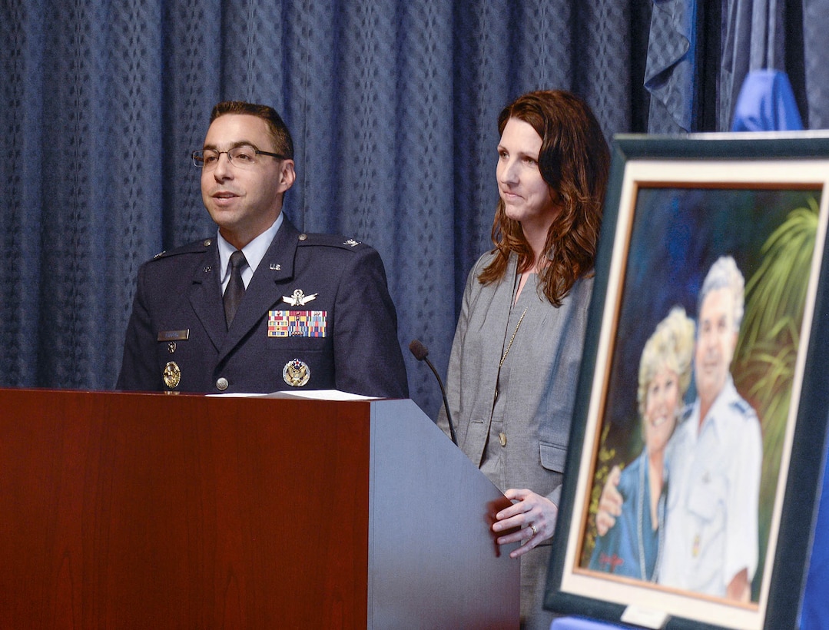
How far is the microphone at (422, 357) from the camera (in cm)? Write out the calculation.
Edge pixels: (410, 342), (458, 444)
Physical size across the view ≈ 19.9 cm
Size in pixels = √((458 - 410)² + (444 - 342)²) = 113 px
Focal length ≈ 2900 px
Depth = focal length · physical size / size in pixels = 2900 · 19.9 / 113 = 510.7 cm
